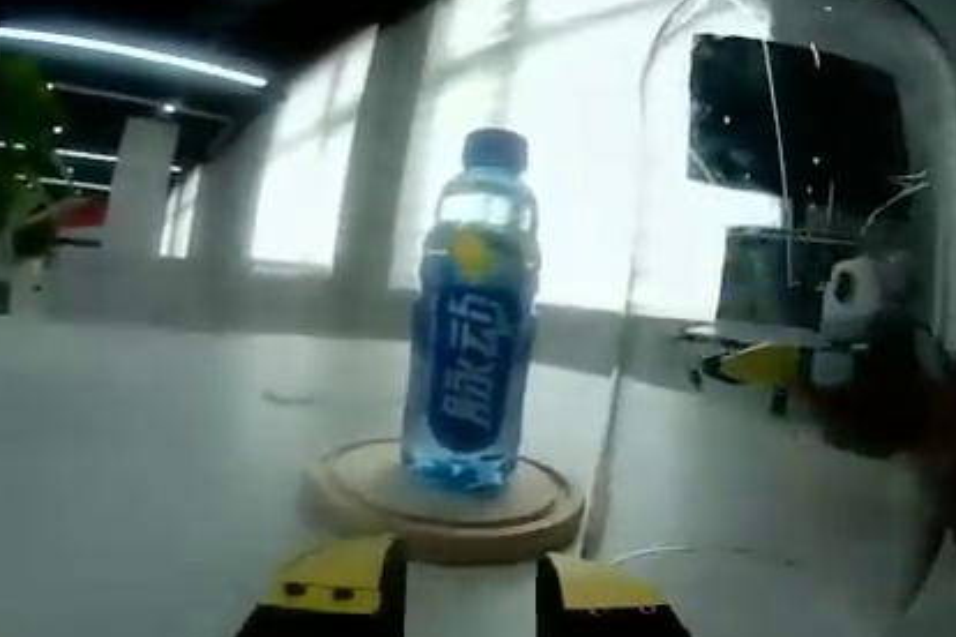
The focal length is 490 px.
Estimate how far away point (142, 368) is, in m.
0.540
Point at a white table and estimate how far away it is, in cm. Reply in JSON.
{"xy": [88, 474], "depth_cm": 21.6}
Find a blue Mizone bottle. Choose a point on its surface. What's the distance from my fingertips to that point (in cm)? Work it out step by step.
Where the fingertips would meet: pixel (482, 529), depth ≈ 12.4 cm
Blue Mizone bottle: pixel (474, 342), depth ≈ 26.0 cm
Ahead = object depth - fingertip depth = 26.0 - 12.4 = 13.6 cm
Right of the fingertips ≈ -0.7 cm
Down from the fingertips ≈ -4.9 cm
Straight-line distance = sqrt(ahead^2 + right^2 + down^2) = sqrt(13.6^2 + (-0.7)^2 + (-4.9)^2) = 14.5 cm
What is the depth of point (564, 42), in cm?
167.3
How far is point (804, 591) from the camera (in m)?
0.192
